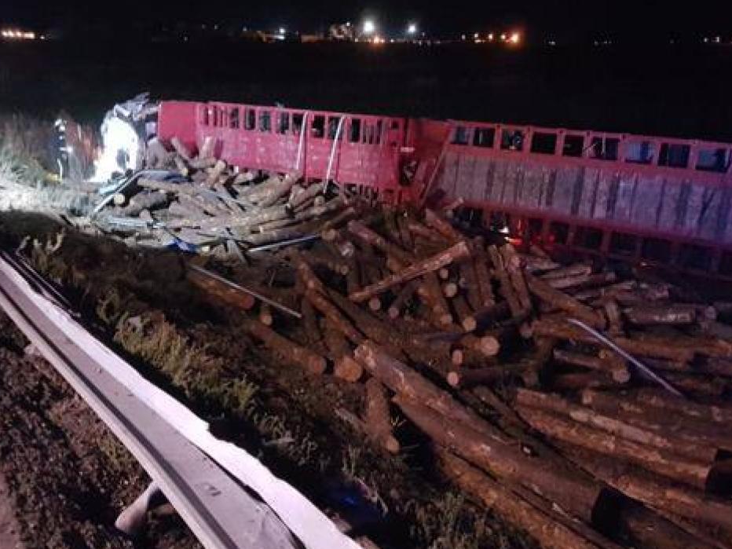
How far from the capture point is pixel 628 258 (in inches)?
373

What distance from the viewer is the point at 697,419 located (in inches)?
232

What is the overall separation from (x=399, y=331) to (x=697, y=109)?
20138 mm

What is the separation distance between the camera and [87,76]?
31496mm

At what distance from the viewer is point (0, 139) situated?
53.1 feet

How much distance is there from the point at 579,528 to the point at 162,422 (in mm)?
3108

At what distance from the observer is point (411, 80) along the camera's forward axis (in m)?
32.0

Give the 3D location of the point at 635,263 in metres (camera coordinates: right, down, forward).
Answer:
(3.73, -0.15, 9.46)

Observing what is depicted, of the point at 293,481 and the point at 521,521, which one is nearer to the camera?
the point at 293,481

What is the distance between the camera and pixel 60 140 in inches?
631

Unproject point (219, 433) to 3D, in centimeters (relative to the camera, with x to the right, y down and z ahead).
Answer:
(-95, 102, 446)

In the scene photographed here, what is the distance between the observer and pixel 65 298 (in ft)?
22.6

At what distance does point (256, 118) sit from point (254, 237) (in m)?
3.29

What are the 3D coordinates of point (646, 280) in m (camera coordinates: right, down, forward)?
(3.25, 0.07, 7.89)

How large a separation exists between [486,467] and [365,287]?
10.3 feet

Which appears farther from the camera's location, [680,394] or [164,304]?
[164,304]

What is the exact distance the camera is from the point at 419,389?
647cm

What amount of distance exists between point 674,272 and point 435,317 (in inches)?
143

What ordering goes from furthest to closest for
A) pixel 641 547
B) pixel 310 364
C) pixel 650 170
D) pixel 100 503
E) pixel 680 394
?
pixel 650 170, pixel 310 364, pixel 680 394, pixel 641 547, pixel 100 503

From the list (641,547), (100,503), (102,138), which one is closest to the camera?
(100,503)

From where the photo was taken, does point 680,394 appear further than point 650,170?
No

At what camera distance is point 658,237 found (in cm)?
928

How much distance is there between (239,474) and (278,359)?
11.6 ft
